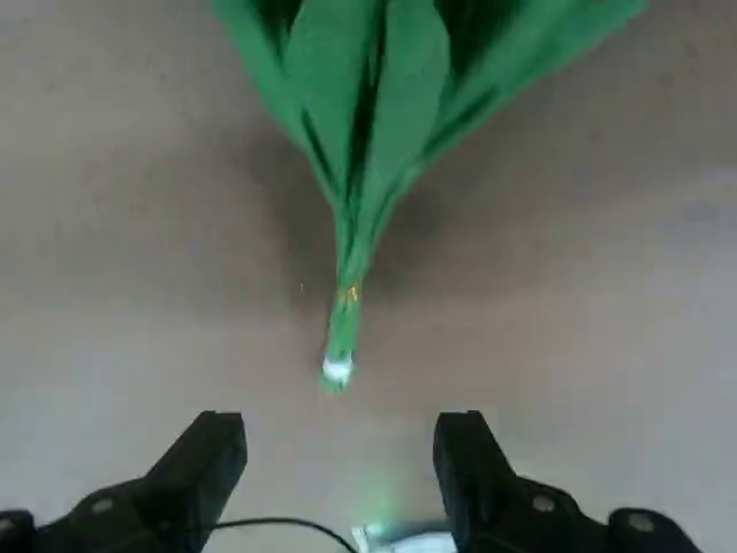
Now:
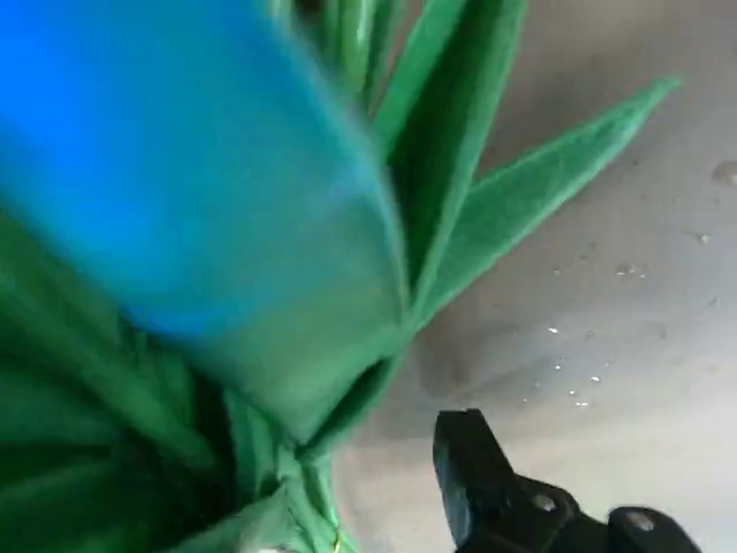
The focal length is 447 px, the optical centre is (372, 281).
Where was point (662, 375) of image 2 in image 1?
[594, 230]
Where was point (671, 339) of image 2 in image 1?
[607, 200]
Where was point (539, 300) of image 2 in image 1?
[542, 144]
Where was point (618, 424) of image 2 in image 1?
[556, 268]
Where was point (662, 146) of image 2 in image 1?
[641, 50]
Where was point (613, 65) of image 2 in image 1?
out of view
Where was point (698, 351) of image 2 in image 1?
[618, 215]
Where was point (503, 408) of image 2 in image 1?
[490, 234]
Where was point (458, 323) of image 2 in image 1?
[489, 149]
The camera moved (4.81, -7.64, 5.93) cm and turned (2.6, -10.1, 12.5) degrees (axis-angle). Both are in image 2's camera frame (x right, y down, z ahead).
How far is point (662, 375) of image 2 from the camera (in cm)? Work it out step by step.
Same point in image 1: (594, 230)
Lens distortion: small
Corrected for the turn = (594, 230) rotated by (-2.6, 10.1, -12.5) degrees = (683, 185)
Disparity in y = 185 - 375 = -190 px
Pixels from centre = 185 - 281 = -96 px
Depth = (focal length × move down - pixels from centre × move ahead) / disparity = (447 × (-7.64) - (-96) × 5.93) / (-190) = (-3415.08 - (-569.28)) / (-190) = -2845.8 / (-190) = 15.0 cm
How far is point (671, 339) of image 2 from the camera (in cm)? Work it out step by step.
Same point in image 1: (607, 200)
Lens distortion: small
Corrected for the turn = (607, 200) rotated by (-2.6, 10.1, -12.5) degrees = (690, 150)
Disparity in y = 150 - 339 = -189 px
Pixels from centre = 150 - 281 = -131 px
Depth = (focal length × move down - pixels from centre × move ahead) / disparity = (447 × (-7.64) - (-131) × 5.93) / (-189) = (-3415.08 - (-776.83)) / (-189) = -2638.25 / (-189) = 14.0 cm
